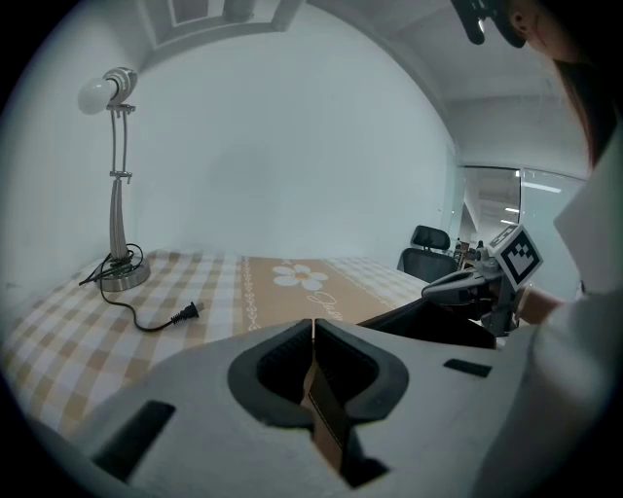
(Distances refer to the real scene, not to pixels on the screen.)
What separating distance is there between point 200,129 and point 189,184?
7.50 inches

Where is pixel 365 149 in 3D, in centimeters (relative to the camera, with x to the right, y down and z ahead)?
(27.4, -50.5, 63.9)

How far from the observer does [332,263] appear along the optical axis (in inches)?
24.52

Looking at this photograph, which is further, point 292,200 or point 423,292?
point 292,200

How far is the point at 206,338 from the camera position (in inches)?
6.54

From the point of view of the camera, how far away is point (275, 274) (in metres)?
0.425

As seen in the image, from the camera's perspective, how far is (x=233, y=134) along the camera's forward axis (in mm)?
387

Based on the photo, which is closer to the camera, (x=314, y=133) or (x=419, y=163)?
(x=314, y=133)

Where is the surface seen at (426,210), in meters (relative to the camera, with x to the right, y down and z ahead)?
(1.027, -0.335, 1.089)

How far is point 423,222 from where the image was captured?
1100 mm

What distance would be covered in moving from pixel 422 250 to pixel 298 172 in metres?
1.133

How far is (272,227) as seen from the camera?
0.537 meters

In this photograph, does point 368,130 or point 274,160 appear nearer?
point 274,160

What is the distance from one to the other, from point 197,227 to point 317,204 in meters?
0.463

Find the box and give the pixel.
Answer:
(438, 323)

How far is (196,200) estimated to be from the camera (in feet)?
1.293

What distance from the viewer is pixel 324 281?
43.1 cm

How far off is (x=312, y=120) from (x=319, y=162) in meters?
0.189
